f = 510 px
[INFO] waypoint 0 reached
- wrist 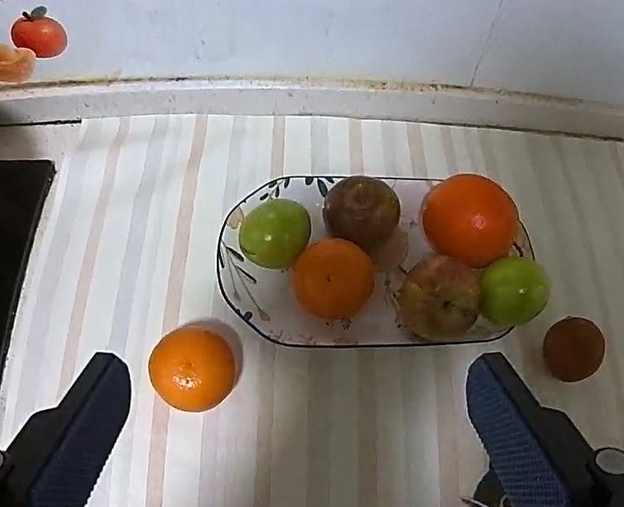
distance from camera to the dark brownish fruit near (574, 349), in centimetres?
36.9 centimeters.

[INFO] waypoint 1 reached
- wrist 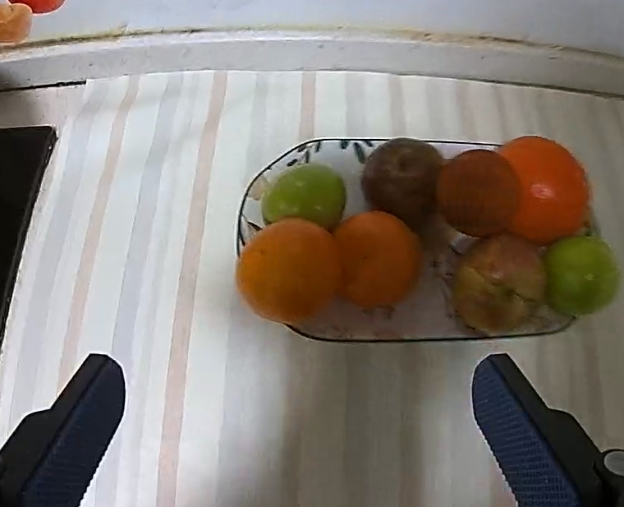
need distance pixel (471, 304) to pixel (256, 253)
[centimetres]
13.7 centimeters.

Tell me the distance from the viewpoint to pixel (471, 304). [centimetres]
30.4 centimeters.

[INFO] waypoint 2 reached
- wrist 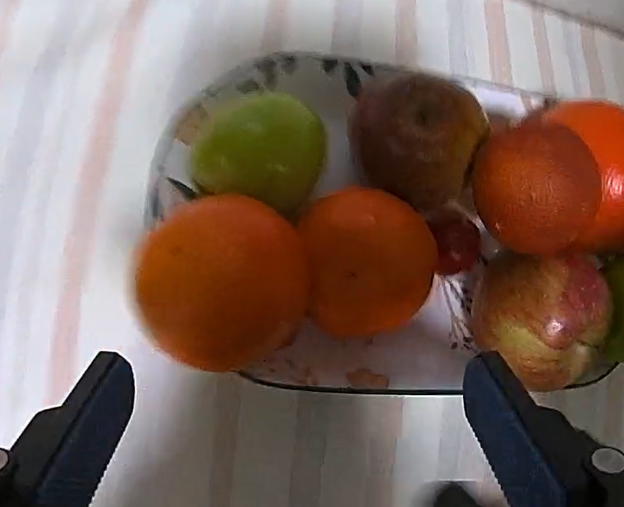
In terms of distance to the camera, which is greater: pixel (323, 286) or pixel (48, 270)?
Pixel (48, 270).

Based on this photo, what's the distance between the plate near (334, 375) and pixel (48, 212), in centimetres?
16.1 centimeters.

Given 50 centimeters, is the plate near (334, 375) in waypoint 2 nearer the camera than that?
Yes.

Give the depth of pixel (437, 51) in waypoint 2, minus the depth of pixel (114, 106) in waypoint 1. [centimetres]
-14.8 centimeters.

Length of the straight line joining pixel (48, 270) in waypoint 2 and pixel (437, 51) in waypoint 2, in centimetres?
25.1 centimeters.

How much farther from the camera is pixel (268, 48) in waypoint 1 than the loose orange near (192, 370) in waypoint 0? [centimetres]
7.9 centimeters.

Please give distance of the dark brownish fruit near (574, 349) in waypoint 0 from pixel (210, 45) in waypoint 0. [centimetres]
42.6 centimeters.

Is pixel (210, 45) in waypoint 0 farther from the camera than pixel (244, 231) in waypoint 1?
Yes.

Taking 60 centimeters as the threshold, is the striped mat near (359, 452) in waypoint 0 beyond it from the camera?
No.

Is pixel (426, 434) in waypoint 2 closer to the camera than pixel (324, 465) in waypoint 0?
Yes.

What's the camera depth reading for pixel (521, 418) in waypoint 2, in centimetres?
9.0 centimeters.

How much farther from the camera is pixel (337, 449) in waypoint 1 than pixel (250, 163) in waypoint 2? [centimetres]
12.2 centimeters.

